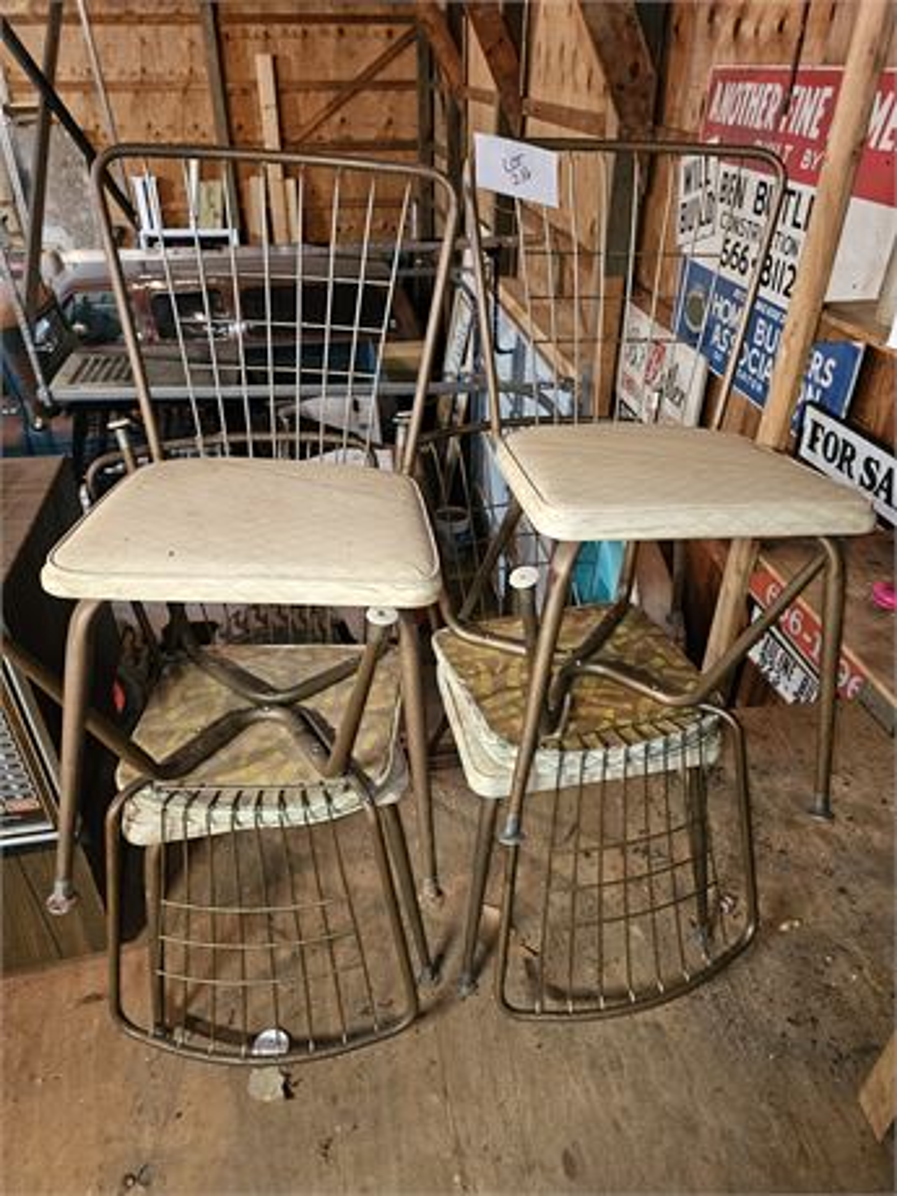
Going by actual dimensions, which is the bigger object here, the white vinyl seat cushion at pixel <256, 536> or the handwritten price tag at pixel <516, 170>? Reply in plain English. By real-world size, the winner out of the white vinyl seat cushion at pixel <256, 536> and the handwritten price tag at pixel <516, 170> is the white vinyl seat cushion.
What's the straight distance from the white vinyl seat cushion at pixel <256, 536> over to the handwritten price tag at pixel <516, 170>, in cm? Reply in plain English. The vector from the white vinyl seat cushion at pixel <256, 536> to the handwritten price tag at pixel <516, 170> has a length of 63.4cm.
